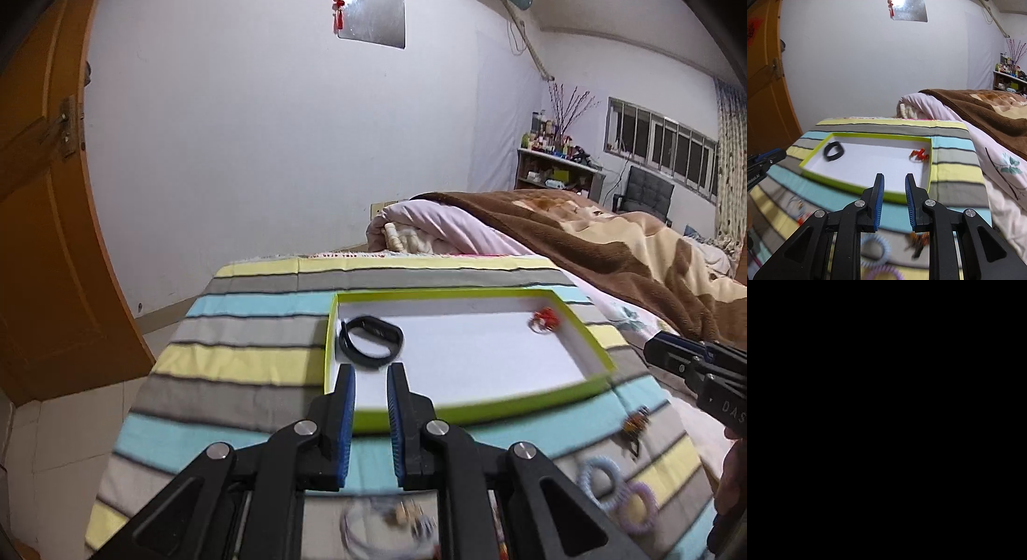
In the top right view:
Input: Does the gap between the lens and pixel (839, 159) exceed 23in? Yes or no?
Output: No.
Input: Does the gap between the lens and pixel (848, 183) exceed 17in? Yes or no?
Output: No.
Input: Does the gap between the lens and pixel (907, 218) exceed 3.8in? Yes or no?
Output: Yes.
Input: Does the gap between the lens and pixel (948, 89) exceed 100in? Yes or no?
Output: No.
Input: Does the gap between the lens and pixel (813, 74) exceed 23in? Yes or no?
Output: Yes.
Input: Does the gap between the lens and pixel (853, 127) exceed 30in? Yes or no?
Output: No.
